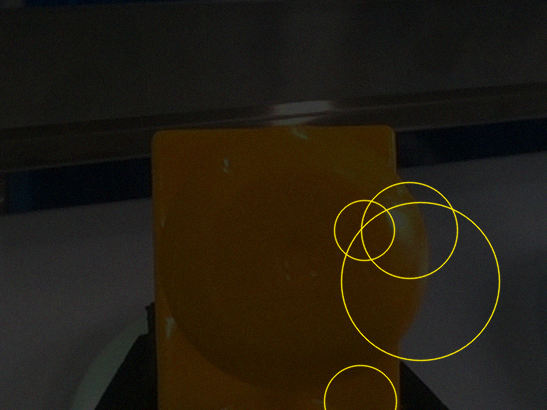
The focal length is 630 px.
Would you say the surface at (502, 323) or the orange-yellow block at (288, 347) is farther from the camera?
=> surface at (502, 323)
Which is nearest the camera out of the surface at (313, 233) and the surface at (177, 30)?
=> surface at (313, 233)
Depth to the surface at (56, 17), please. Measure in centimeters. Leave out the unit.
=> 30.7
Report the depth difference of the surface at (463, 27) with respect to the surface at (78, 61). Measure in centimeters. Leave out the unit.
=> 7.5
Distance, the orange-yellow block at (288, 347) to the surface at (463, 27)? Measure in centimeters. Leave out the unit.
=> 37.3
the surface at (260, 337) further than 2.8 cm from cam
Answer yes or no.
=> yes
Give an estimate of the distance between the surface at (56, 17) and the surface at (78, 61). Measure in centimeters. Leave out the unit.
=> 2.6
